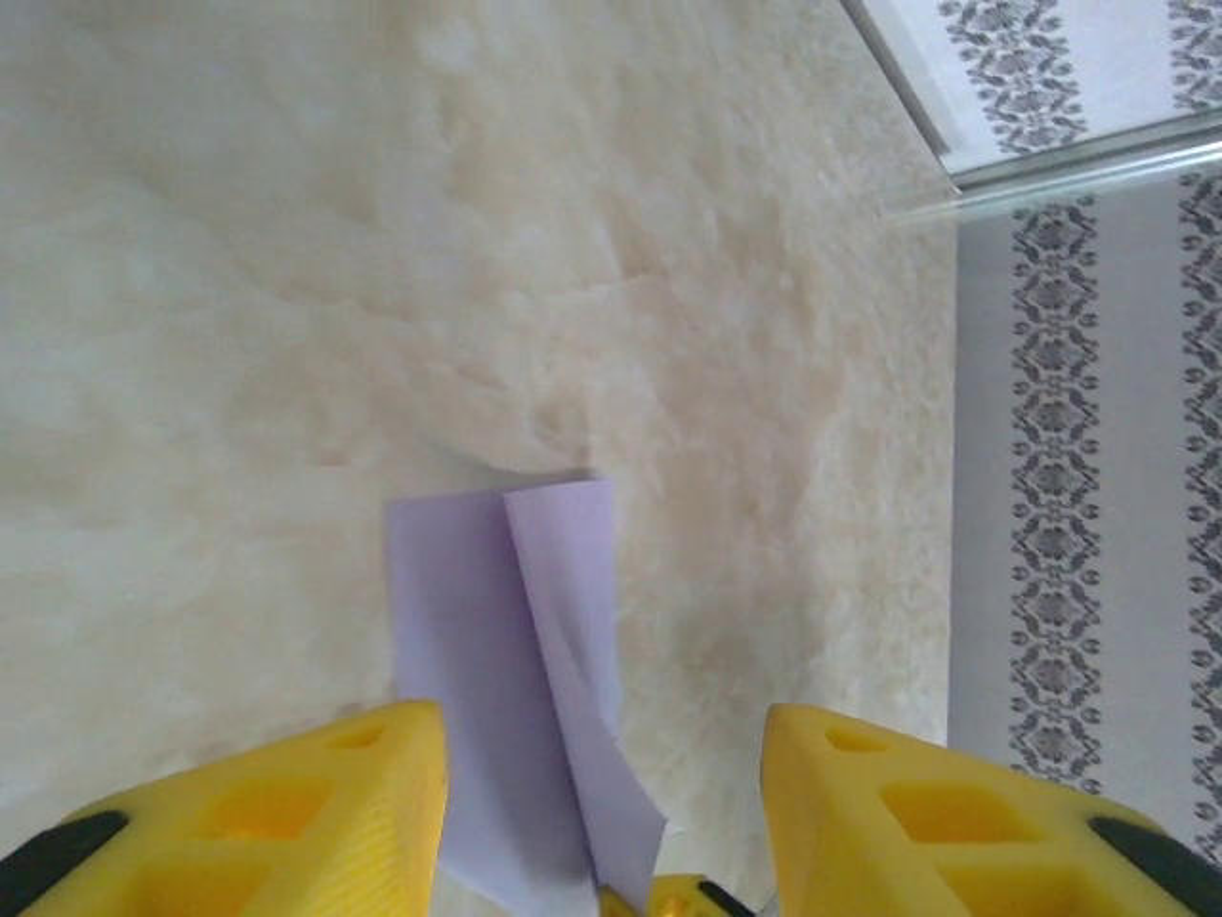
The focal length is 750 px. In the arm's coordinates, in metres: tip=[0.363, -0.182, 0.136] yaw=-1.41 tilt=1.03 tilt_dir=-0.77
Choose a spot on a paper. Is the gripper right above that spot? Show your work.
Paper: pixel (503, 574)
Where the gripper would land: (169, 643)
Gap right in the image ≈ 0.102 m
Gap up in the image ≈ 0.012 m
Image right, in the arm's axes = (cos(yaw), sin(yaw)) = (cos(-1.41), sin(-1.41)) = (0.160, -0.987)
Image up, in the arm's axes = (-sin(yaw), cos(yaw)) = (0.987, 0.160)
Move = gap right × image right + gap up × image up = 0.102 × (0.160, -0.987) + 0.012 × (0.987, 0.160) = (0.028, -0.099) m
Goal = tip + move = (0.363, -0.182) + (0.028, -0.099) = (0.391, -0.281) m
Length of the move = √(0.028² + (-0.099)²) = 0.103 m
Lined up (within 0.02 m)? 0.103 ≥ 0.02, so no
